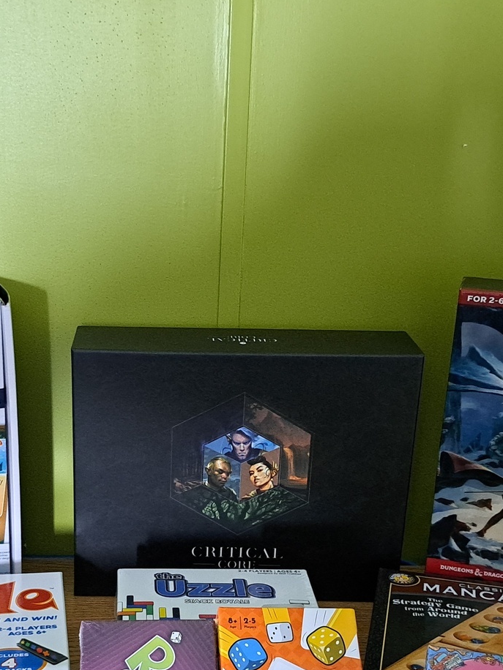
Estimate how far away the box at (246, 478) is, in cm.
99.5
